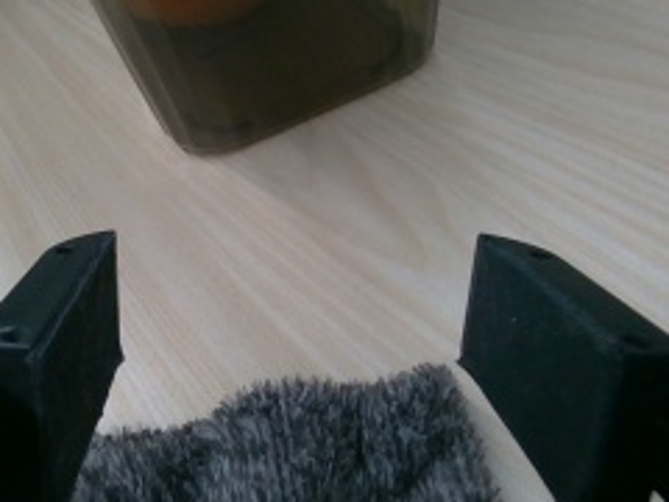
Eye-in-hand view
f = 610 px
line length the fuzzy cloth at 285,472 to the surface at 466,149 (m) = 0.143
sensor-to-surface at 129,59 distance (m) = 0.213
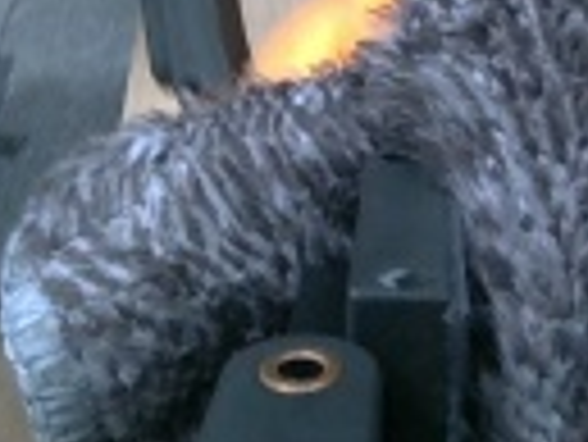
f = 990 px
line length the fuzzy grey fabric cover at 526,120 to the surface at 107,2 (m) = 1.616
sensor-to-surface at 107,2 distance (m) = 1.627
